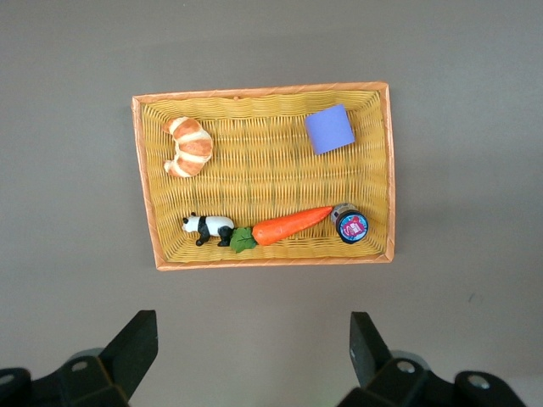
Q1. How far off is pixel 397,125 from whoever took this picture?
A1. 56 centimeters, roughly.

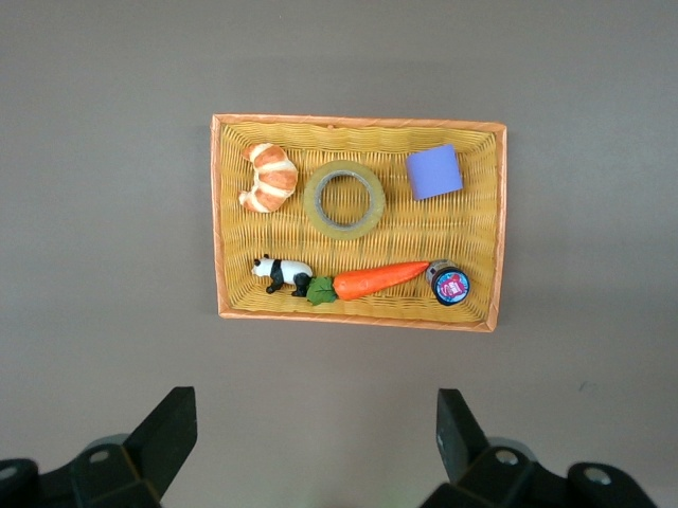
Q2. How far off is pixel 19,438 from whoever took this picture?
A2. 70 centimeters, roughly.

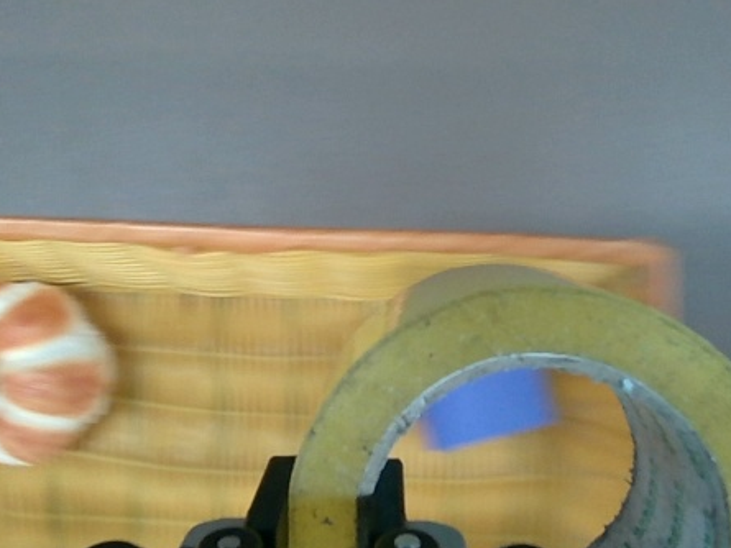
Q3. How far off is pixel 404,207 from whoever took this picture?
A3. 36 centimeters, roughly.

